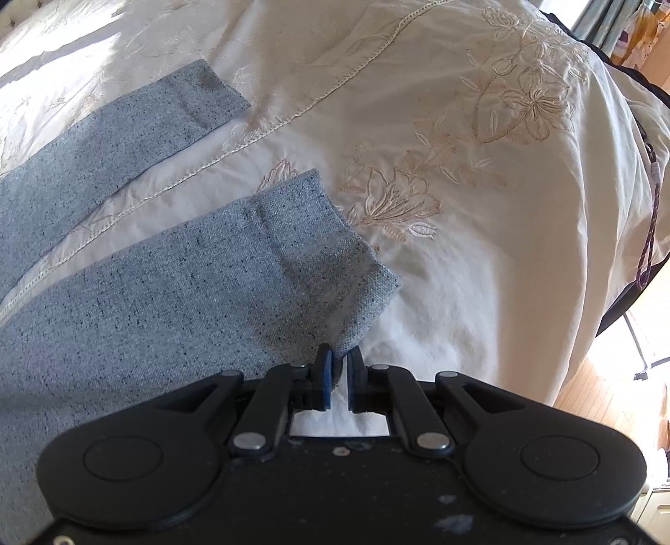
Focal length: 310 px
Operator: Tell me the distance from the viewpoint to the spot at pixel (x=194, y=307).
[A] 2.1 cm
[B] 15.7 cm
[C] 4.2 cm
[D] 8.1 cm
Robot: [B]
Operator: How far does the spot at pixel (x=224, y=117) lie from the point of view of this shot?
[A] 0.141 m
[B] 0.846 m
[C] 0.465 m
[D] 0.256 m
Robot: [D]
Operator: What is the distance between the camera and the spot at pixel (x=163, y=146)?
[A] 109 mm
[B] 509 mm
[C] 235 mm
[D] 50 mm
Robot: [C]
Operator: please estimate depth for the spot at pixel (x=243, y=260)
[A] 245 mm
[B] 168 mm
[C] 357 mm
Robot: [B]
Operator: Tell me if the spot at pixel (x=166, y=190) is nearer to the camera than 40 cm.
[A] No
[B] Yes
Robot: [B]
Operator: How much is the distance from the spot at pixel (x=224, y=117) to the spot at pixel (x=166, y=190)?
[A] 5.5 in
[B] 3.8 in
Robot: [B]
